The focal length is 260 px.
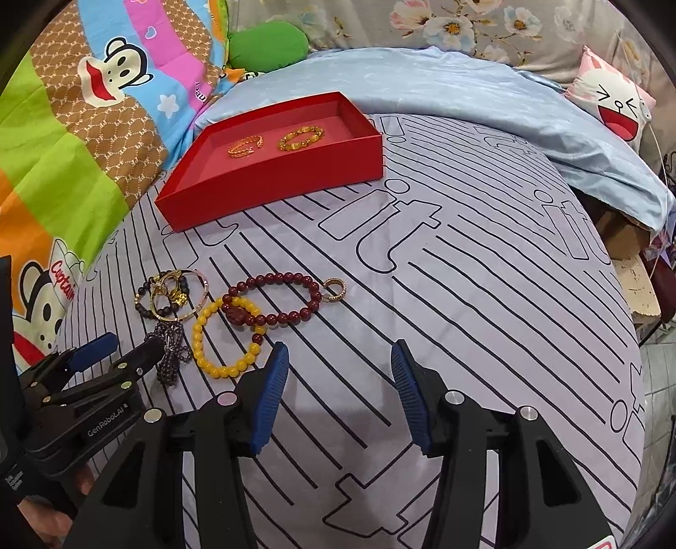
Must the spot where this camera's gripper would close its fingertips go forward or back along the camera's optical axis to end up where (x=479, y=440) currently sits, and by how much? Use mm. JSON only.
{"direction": "back", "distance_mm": 74}

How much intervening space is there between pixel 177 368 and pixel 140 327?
70 millimetres

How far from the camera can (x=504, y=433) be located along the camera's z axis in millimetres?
61

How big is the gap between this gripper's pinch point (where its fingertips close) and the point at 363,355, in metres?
0.03

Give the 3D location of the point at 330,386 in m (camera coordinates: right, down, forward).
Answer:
(-0.005, 0.061, 0.147)

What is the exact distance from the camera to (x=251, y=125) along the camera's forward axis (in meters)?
0.37

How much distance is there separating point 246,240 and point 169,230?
0.13 meters

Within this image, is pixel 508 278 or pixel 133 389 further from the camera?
pixel 508 278

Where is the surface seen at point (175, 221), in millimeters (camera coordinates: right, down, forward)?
(-179, -69, 239)

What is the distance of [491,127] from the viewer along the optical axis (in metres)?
0.34

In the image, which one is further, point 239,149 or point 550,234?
point 239,149

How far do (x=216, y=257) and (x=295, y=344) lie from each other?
0.12 metres

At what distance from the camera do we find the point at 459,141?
0.30 meters

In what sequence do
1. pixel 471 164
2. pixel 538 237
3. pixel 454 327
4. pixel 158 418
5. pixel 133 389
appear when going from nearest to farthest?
pixel 158 418 → pixel 133 389 → pixel 454 327 → pixel 538 237 → pixel 471 164

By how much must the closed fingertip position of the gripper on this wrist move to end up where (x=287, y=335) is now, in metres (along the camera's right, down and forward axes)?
(-0.036, -0.002, 0.041)

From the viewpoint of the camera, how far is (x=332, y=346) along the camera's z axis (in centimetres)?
16.1

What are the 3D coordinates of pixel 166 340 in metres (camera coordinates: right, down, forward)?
(-0.139, 0.045, 0.174)

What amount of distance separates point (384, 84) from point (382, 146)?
1.097 ft

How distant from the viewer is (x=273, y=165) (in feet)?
0.71

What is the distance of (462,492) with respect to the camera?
0.04 metres

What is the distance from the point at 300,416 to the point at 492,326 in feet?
0.44

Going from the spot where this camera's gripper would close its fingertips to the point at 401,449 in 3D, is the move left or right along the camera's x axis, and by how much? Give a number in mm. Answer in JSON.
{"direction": "right", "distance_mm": 33}

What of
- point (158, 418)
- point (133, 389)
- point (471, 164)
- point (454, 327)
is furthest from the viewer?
point (471, 164)

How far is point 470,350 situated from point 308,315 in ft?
0.35

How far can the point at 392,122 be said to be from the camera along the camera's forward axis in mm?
346

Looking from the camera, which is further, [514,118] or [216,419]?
[514,118]

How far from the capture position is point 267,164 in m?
0.21
